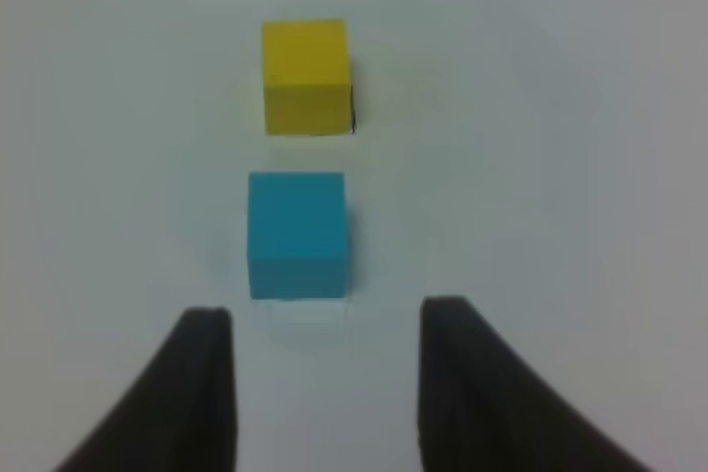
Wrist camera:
Suppose you drive the end effector forward by 10 cm. Would you still come up short of the blue cube at (296, 231)? yes
